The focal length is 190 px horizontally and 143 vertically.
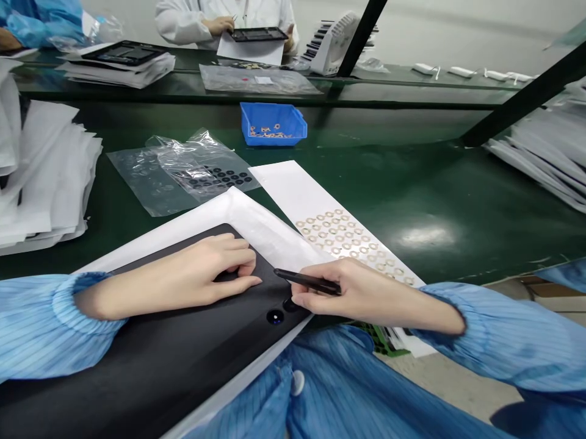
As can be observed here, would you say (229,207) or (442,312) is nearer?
(442,312)

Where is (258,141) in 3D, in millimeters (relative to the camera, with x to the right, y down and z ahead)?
(-75, -221, 392)

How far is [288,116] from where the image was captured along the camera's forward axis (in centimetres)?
43.9

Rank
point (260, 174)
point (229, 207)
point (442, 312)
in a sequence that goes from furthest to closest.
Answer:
1. point (260, 174)
2. point (229, 207)
3. point (442, 312)

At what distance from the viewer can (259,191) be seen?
1.011 feet

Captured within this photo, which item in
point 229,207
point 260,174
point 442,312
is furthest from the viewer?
point 260,174

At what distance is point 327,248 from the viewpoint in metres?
0.271

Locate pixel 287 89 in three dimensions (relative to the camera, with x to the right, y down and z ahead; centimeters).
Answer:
(-2.5, -62.5, 68.6)

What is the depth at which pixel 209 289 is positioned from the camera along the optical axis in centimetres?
14.2

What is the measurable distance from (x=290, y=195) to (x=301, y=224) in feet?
0.231

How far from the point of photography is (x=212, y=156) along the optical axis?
0.332 m

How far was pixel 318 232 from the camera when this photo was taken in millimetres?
285

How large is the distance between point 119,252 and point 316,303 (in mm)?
204

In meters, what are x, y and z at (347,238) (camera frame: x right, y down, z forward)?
(0.074, 0.037, 0.291)

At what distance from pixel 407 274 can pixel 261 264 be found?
0.198 m

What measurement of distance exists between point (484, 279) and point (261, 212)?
1.067ft

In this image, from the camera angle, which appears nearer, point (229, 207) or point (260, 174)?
point (229, 207)

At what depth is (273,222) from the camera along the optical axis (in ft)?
0.766

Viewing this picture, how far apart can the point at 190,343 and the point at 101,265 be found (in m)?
0.129

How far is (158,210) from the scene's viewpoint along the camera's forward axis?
0.765 feet

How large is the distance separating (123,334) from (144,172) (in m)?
0.286

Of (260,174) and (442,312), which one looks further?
(260,174)

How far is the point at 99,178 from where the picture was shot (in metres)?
0.243
